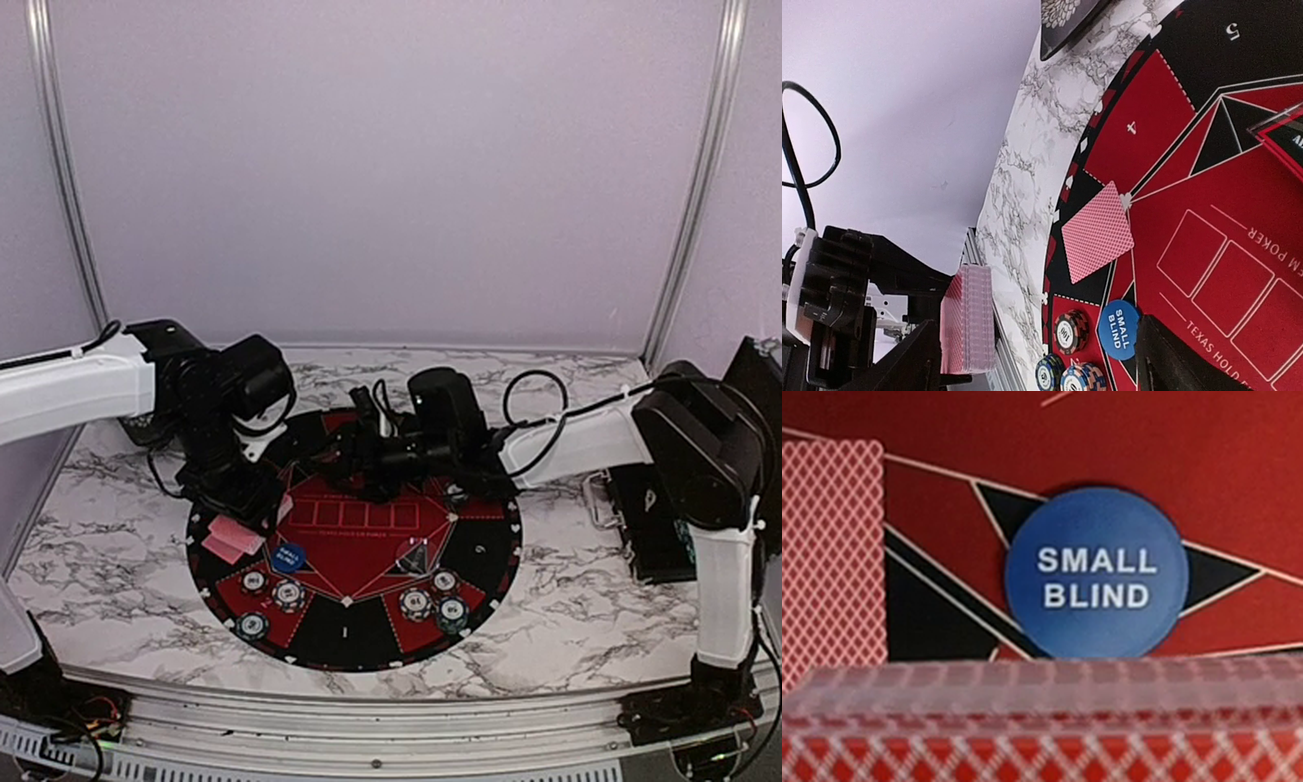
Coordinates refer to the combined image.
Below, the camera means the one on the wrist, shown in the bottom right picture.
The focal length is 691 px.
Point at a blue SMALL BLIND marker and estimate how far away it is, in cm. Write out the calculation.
Position in the image: (1097, 572)
Edges: (1005, 573), (1189, 573)
Size in pixels = 1189 - 1005 = 184 px
Real size ≈ 4.9 cm
Depth = focal length × real size / size in pixels = 691 × 4.9 / 184 = 18.4 cm
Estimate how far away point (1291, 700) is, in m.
0.064
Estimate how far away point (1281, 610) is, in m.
0.191
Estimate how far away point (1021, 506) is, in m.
0.177
